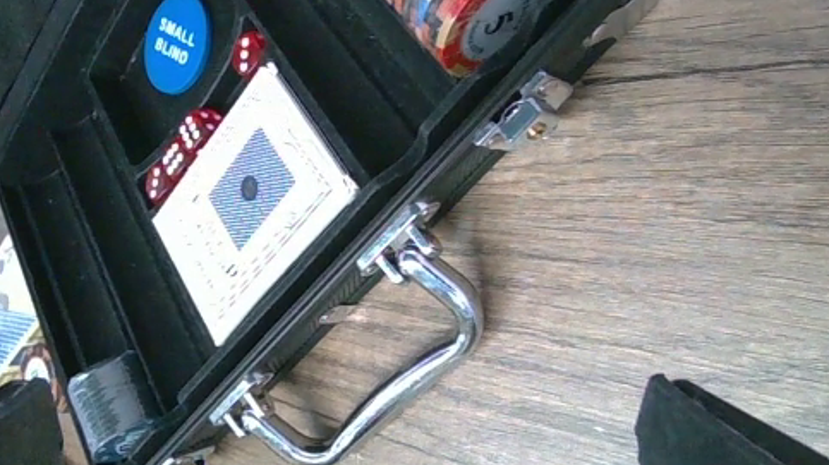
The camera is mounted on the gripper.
If this picture were projected onto a screen, which side would the blue disc be on for the audience in front: right or left? left
Which side of the blue disc, left or right from the camera's view, is nearer to the case handle for a hand to reach in? right
If a torch held at the camera lights two identical objects, which ends up lit more weakly, the blue disc or the case handle? the blue disc
